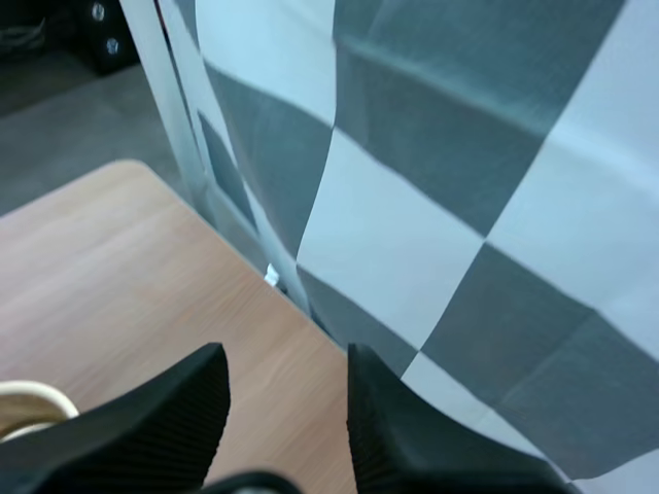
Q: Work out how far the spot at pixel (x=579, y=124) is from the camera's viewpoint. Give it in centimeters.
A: 19.7 cm
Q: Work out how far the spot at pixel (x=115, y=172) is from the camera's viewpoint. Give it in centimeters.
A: 63.0 cm
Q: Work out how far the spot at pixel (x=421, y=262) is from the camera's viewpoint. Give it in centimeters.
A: 32.8 cm
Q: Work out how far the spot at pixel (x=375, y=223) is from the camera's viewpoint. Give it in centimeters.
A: 34.6 cm
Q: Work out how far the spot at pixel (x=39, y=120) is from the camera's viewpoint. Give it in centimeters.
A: 179.0 cm
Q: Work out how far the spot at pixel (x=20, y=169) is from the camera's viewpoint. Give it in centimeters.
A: 161.3 cm
